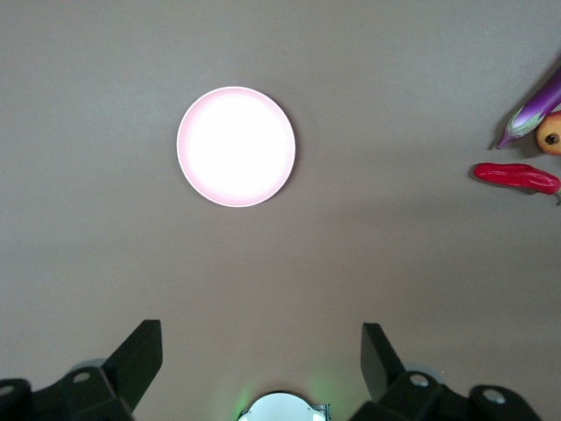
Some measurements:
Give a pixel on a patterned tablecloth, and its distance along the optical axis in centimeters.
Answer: not found
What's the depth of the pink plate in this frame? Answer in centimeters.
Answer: 58.1
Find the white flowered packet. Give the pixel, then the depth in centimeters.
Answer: white flowered packet not found
